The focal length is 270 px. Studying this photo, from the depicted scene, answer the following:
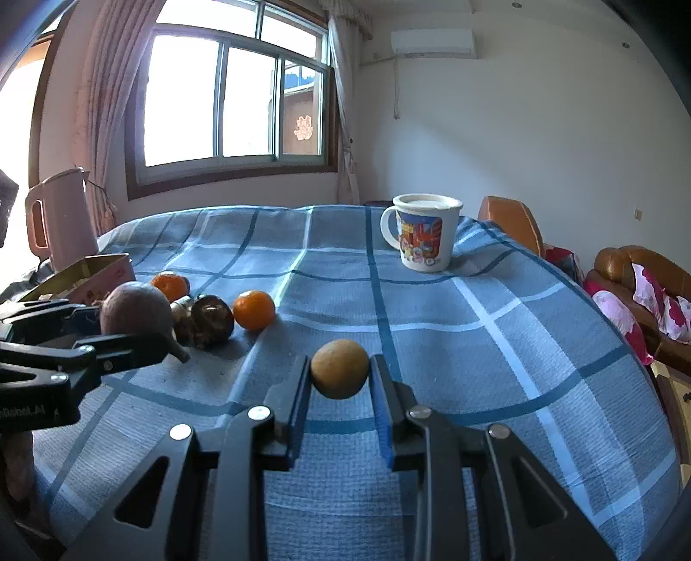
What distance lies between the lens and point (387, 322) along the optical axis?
0.787ft

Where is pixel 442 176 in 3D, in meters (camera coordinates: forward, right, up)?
(2.119, 0.971, 1.090)

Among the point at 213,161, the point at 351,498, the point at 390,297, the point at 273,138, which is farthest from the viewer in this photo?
the point at 273,138

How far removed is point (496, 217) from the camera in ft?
3.440

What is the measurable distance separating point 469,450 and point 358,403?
0.327 ft

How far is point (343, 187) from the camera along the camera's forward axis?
2408 millimetres

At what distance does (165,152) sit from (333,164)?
1571mm

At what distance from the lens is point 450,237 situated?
32.7 centimetres

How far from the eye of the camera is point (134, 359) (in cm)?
9.7

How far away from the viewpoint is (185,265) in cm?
35.0

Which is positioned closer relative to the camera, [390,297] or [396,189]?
[390,297]

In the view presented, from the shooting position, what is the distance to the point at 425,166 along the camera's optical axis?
2167mm

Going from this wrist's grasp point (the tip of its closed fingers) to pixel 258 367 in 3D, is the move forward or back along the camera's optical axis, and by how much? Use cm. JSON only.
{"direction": "forward", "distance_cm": 4.6}

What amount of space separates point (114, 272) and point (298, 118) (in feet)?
7.244

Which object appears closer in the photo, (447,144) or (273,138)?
(273,138)

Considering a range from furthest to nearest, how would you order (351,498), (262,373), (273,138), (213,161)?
(273,138) → (213,161) → (262,373) → (351,498)

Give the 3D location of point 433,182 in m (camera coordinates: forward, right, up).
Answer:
(2.191, 0.900, 1.049)

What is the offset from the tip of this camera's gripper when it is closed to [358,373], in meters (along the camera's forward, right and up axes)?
(-0.022, 0.008, 0.003)

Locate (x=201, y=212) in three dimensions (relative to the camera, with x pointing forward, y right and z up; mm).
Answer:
(475, -280, 171)

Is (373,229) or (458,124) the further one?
(458,124)

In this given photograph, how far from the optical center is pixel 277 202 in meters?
1.849

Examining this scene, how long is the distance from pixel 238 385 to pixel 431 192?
251.2cm

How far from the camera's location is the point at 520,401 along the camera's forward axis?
14.1cm

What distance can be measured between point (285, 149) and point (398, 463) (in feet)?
7.370

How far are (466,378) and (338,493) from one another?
12.1cm

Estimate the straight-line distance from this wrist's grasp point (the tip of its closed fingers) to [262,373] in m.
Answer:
0.068

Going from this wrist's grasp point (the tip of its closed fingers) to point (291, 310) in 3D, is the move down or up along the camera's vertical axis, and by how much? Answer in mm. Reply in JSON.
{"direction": "up", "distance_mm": 23}
